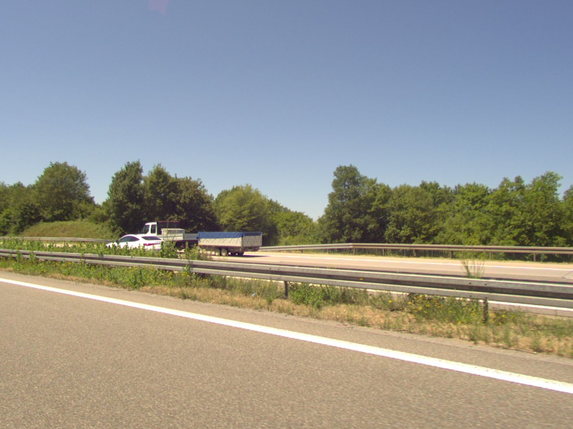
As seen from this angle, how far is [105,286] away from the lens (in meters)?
11.6

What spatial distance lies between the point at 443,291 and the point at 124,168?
65.1m

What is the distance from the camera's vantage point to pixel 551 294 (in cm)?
640

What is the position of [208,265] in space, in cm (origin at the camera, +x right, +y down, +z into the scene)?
(-192, 122, 1051)

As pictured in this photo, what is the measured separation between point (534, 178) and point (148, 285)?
59210 millimetres

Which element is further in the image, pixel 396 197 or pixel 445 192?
pixel 445 192

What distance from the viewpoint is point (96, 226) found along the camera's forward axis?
216 feet

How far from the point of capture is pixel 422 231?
194 ft

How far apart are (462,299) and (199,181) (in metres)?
63.8

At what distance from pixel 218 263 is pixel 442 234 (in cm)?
5258

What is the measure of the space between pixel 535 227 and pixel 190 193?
48074 mm

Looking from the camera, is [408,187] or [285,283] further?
[408,187]

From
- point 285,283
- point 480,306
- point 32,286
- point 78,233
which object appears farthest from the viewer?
point 78,233

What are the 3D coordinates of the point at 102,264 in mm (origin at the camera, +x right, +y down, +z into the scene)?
(-5909, 1564, 13438)

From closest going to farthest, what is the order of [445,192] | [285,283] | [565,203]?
1. [285,283]
2. [565,203]
3. [445,192]

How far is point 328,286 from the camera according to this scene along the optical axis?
8478mm

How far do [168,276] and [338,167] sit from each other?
57.7 m

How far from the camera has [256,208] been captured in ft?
228

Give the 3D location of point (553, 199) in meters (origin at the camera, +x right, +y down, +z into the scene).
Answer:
(32.50, -1.78, 56.44)

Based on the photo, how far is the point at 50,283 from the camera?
11.8m

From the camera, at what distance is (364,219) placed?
6205 cm

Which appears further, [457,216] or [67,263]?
[457,216]

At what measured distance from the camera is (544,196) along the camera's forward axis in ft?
179
